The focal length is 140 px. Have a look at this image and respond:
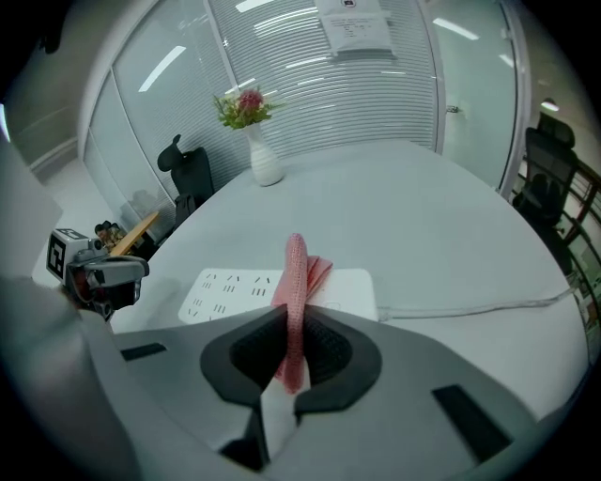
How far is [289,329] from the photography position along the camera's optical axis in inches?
3.75

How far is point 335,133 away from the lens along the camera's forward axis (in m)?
0.688

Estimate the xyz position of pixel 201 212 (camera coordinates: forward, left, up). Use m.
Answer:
(0.507, 0.390, 0.094)

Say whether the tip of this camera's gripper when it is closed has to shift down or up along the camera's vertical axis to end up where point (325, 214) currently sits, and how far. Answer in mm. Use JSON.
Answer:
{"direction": "up", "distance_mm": 93}

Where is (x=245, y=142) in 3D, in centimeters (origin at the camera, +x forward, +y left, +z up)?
(80.3, 34.2, 61.8)

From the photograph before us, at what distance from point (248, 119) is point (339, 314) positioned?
0.505m

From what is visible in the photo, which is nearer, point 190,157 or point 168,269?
point 168,269

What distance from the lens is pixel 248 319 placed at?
0.075 meters

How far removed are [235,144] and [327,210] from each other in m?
0.927

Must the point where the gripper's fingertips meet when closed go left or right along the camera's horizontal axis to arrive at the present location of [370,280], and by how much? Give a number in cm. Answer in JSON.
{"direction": "right", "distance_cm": 7.8}

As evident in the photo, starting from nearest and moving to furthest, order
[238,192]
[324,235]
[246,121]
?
[324,235]
[246,121]
[238,192]

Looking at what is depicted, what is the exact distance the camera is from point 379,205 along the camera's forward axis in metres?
0.241

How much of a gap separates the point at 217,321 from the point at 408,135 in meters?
1.086

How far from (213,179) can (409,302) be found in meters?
1.314

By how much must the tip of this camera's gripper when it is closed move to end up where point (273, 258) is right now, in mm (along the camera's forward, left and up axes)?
(110, 30, 17)

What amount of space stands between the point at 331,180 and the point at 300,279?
1.113 feet

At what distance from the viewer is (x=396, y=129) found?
595 mm

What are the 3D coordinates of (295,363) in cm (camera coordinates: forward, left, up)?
(8.9, 0.2, -10.0)

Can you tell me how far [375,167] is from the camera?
1.225 ft

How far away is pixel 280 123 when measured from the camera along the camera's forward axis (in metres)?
0.694

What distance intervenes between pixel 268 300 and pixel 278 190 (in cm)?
35.5

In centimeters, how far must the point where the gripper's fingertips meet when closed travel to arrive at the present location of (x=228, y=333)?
5.8

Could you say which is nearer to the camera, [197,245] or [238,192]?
[197,245]

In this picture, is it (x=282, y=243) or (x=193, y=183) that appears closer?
(x=282, y=243)

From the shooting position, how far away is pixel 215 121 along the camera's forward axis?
0.718 metres

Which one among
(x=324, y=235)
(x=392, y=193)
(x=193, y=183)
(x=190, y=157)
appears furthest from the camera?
(x=193, y=183)

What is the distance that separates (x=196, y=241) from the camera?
1.108ft
